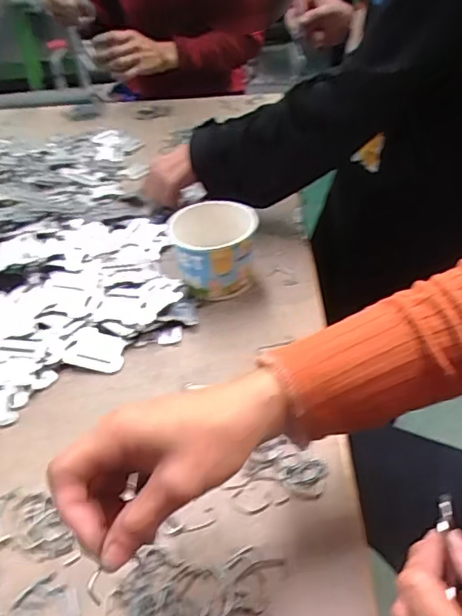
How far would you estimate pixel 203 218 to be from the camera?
0.543 meters

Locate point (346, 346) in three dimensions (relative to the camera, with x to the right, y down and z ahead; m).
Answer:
(0.065, 0.022, 0.279)

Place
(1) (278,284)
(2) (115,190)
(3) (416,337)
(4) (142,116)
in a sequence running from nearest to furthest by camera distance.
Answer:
(3) (416,337), (1) (278,284), (2) (115,190), (4) (142,116)

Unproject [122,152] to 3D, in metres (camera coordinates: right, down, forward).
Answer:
(-0.184, -0.265, 0.842)

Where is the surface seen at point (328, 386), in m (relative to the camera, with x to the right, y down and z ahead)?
(0.053, 0.043, 0.270)

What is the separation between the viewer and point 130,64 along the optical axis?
37.01 inches

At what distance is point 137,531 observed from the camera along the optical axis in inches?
9.69

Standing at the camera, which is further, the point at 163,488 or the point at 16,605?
the point at 16,605

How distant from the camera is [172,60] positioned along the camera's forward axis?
3.241 ft

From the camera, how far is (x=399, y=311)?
0.962 ft

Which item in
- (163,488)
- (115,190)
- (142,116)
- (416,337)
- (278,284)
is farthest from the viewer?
(142,116)

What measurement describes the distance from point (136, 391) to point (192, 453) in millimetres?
221

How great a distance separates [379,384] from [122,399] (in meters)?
0.251

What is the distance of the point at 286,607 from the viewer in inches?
12.10

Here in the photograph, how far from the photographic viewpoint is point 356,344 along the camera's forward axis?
0.916 feet

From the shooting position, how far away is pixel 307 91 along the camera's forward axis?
556 millimetres

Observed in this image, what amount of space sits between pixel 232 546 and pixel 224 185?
443mm

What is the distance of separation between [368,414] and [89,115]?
0.888 metres

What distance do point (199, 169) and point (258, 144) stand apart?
82 mm

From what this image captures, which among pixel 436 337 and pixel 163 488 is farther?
pixel 436 337

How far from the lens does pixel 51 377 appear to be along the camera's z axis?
18.17 inches

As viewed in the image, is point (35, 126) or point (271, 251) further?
point (35, 126)

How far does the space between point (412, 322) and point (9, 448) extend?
0.332 metres
